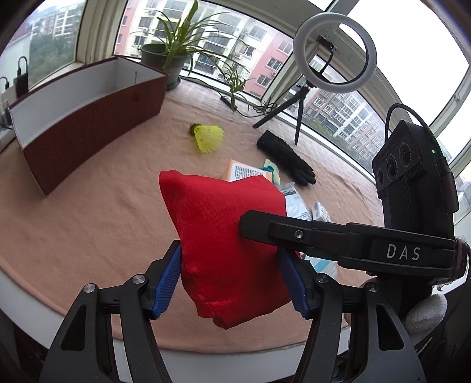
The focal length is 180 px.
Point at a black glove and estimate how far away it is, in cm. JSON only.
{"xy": [286, 155], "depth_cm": 42.3}
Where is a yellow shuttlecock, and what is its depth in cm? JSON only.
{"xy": [209, 135], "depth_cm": 34.2}
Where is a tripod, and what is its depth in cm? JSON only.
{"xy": [301, 95], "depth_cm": 45.2}
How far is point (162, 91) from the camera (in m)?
0.316
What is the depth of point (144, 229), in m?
0.228
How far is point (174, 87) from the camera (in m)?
0.463
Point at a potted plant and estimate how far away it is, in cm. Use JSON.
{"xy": [167, 59], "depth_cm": 29.0}
